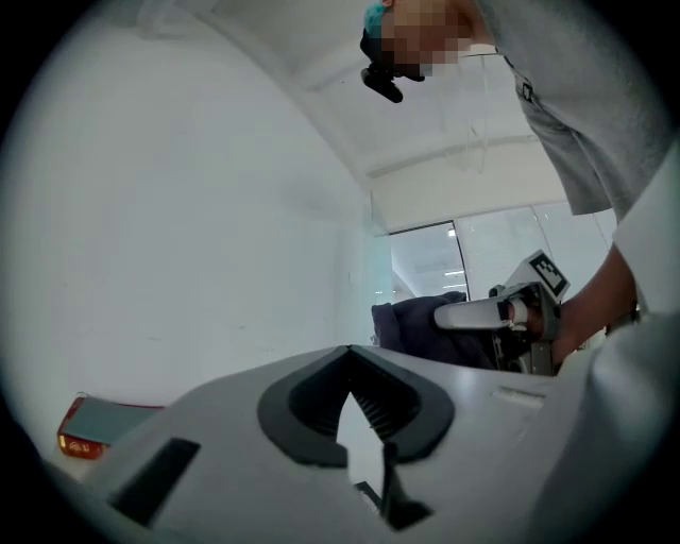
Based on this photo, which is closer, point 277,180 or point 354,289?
point 277,180

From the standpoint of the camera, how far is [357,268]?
1260 millimetres

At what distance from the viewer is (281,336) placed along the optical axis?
2.039 ft

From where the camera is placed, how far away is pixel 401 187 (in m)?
2.28

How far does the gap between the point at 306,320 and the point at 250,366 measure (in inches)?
12.87

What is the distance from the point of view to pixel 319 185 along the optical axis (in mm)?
992

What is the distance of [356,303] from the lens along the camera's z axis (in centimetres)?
117.3

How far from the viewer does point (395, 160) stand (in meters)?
2.10

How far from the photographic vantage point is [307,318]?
76.0 cm

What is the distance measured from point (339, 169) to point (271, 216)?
3.252 feet

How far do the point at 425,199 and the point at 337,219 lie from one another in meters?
1.85

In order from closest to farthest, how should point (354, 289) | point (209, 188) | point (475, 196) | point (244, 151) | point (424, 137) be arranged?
point (209, 188)
point (244, 151)
point (354, 289)
point (424, 137)
point (475, 196)

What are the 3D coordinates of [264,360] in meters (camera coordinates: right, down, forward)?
(-0.299, 0.350, 0.536)

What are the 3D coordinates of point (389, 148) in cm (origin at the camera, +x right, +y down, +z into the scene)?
(67.6, -173.2, 189.5)

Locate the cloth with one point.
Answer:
(412, 323)

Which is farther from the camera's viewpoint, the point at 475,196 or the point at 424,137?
the point at 475,196

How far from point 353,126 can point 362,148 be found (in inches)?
13.58

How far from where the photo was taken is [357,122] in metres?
1.53
